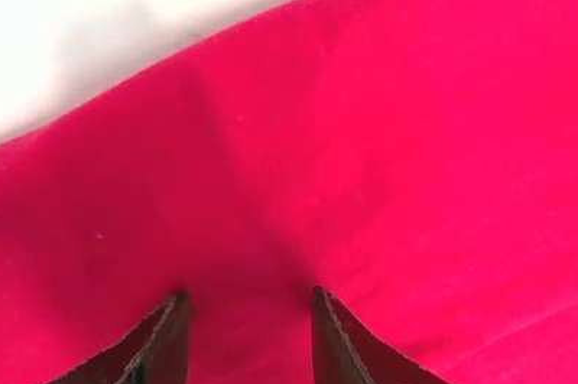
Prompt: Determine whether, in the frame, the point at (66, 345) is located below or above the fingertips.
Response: below

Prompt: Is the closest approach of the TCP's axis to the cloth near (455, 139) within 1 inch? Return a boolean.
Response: false

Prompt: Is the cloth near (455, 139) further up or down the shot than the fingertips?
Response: up

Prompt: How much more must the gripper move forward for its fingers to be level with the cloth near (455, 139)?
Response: ~24 millimetres

